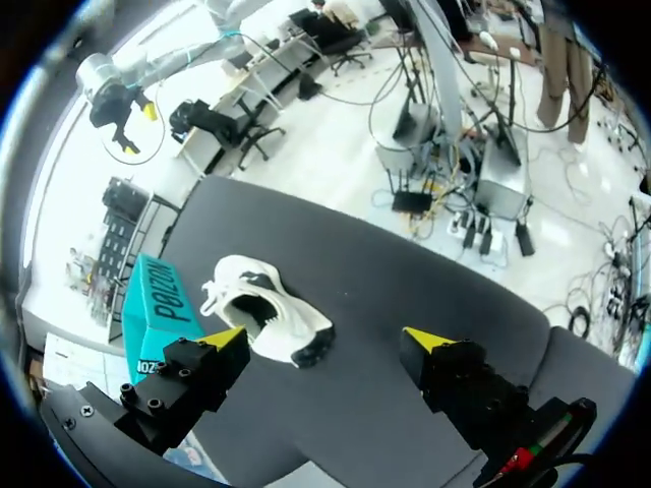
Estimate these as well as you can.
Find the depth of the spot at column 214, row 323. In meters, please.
0.444
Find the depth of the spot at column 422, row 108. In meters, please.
0.926
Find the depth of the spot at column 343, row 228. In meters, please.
0.370
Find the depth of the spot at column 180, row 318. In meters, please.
0.430
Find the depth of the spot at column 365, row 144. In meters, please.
1.478
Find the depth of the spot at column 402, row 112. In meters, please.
0.851
